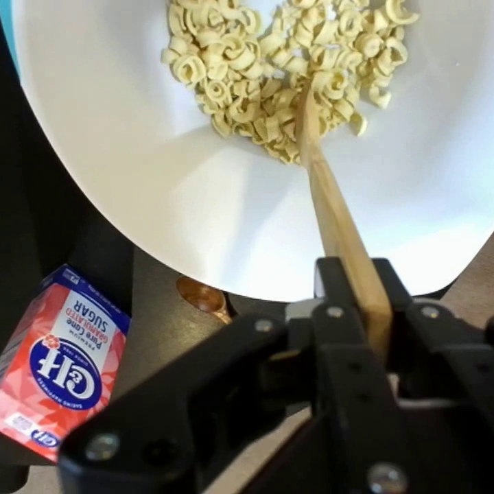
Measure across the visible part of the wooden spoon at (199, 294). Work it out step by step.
Actual size ~ 6.3 cm
Edge pixels: (176, 282), (227, 309)
Size in the image = sqrt((227 - 176)**2 + (309 - 282)**2) = 58 px
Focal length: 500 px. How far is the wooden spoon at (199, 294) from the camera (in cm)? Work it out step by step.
Depth = focal length * actual size / size in the image = 500 * 6.3 / 58 = 54.3 cm
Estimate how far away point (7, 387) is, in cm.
38.9
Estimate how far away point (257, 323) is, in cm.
12.0
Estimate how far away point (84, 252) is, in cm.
51.1
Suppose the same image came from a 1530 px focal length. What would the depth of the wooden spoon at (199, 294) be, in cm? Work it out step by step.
Depth = focal length * actual size / size in the image = 1530 * 6.3 / 58 = 166.2 cm
